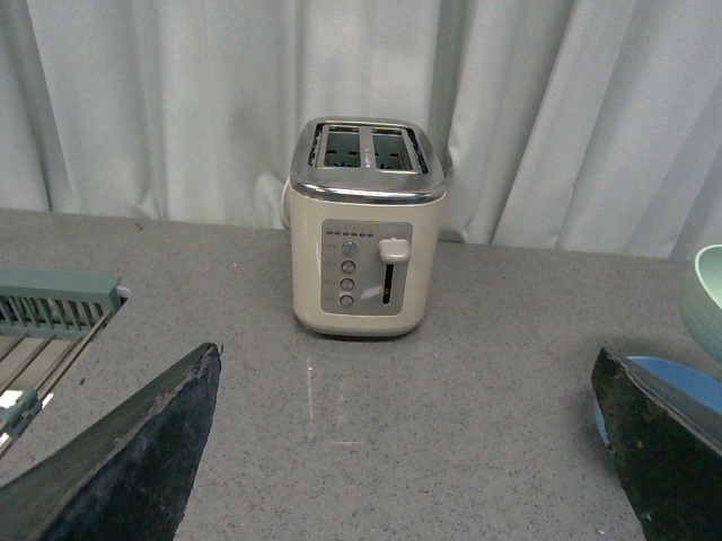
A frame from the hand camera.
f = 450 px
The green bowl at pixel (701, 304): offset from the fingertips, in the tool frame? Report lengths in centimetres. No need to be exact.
It's 26 cm right, 13 cm down and 22 cm forward.
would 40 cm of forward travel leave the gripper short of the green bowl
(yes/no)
no
